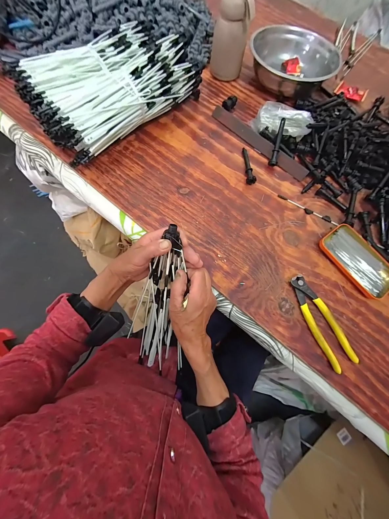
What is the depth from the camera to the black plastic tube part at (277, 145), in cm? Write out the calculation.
Edge pixels: (281, 118), (271, 166)
Real size parallel to the image plane ≈ 10.7 cm
Size in the image = √((281 - 271)² + (166 - 118)²) = 49 px
Focal length ≈ 210 px
Distance = focal length · real size / size in the image = 210 · 10.7 / 49 = 45.9 cm
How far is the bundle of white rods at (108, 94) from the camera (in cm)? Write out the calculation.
Edge pixels: (42, 129), (185, 39)
Real size parallel to the image plane ≈ 35.4 cm
Size in the image = √((185 - 42)² + (129 - 39)²) = 169 px
Distance = focal length · real size / size in the image = 210 · 35.4 / 169 = 44.0 cm
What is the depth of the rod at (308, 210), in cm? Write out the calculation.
Edge pixels: (277, 196), (338, 224)
Real size parallel to the image plane ≈ 14.1 cm
Size in the image = √((338 - 277)² + (224 - 196)²) = 67 px
Distance = focal length · real size / size in the image = 210 · 14.1 / 67 = 44.2 cm
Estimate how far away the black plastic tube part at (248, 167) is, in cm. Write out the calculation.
Edge pixels: (244, 147), (250, 185)
Real size parallel to the image plane ≈ 8.3 cm
Size in the image = √((250 - 244)² + (185 - 147)²) = 38 px
Distance = focal length · real size / size in the image = 210 · 8.3 / 38 = 45.9 cm
